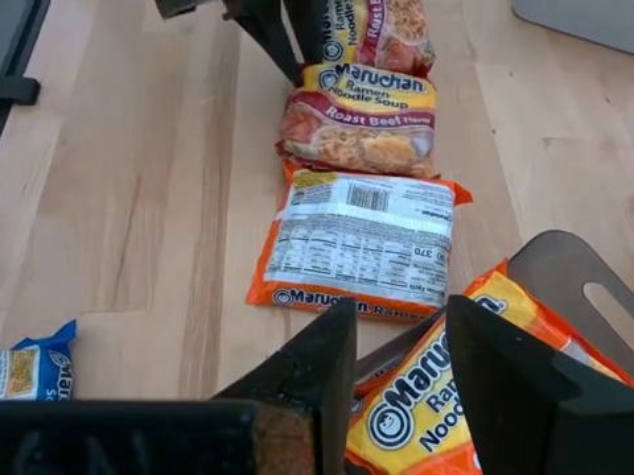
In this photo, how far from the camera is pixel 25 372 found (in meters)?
0.258

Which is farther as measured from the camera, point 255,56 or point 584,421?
point 255,56

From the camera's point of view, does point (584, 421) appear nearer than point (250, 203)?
Yes

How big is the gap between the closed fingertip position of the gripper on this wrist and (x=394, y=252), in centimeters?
18.9

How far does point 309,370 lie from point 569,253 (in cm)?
23.4

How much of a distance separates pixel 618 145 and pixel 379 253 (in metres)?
0.276

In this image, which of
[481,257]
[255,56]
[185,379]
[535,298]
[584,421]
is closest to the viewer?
[584,421]

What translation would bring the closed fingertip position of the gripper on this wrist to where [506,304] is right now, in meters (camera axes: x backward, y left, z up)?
(-0.118, -0.083, -0.017)

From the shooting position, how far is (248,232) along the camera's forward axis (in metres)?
0.334

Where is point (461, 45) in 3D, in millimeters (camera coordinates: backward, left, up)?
(-434, -151, 201)

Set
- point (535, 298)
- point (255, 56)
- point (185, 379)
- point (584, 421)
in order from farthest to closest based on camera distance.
1. point (255, 56)
2. point (185, 379)
3. point (535, 298)
4. point (584, 421)

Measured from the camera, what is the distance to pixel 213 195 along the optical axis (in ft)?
1.143

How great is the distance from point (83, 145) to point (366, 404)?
30.7cm

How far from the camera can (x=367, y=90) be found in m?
0.351

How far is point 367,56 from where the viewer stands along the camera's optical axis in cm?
37.8

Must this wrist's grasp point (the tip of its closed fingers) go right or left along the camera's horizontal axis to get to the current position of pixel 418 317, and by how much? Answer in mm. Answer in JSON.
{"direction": "right", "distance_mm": 47}

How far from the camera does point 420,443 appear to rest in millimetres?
207

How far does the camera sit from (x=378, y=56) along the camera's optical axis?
1.231 feet

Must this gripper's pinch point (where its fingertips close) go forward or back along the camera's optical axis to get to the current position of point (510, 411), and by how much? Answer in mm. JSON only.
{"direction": "back", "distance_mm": 40}

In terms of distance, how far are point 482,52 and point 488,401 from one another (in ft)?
1.451

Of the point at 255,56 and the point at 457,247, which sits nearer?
the point at 457,247

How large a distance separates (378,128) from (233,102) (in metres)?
0.139

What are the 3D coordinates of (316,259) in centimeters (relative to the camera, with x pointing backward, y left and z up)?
(-29.5, 0.0, -1.5)

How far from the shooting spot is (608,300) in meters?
0.244

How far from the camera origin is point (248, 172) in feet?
1.178

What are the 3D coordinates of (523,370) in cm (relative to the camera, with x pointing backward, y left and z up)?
(-6.4, -3.2, -2.1)

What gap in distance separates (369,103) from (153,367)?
0.251 m
